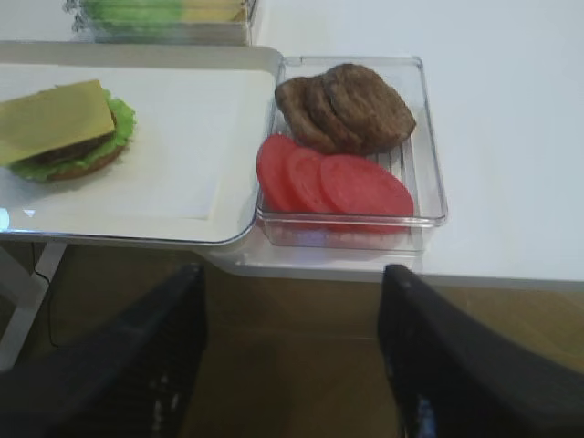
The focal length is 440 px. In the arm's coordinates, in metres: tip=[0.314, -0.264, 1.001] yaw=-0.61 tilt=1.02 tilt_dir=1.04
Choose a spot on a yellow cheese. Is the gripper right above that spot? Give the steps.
Yellow cheese: at (57, 118)
Where the gripper would land: (324, 427)
Gap right in the picture: about -0.215 m
Gap up in the picture: about 0.233 m
Picture right, in the arm's axes = (cos(yaw), sin(yaw)) = (cos(-0.61), sin(-0.61)) = (0.820, -0.573)
Picture up, in the arm's axes = (-sin(yaw), cos(yaw)) = (0.573, 0.820)
Move = gap right * picture right + gap up * picture up = -0.215 * (0.820, -0.573) + 0.233 * (0.573, 0.820) = (-0.043, 0.314) m
New position = tip + move = (0.314, -0.264) + (-0.043, 0.314) = (0.271, 0.050) m
Length of the move = sqrt((-0.043)^2 + 0.314^2) = 0.317 m
Lined up (within 0.02 m)? 0.317 >= 0.02, so no
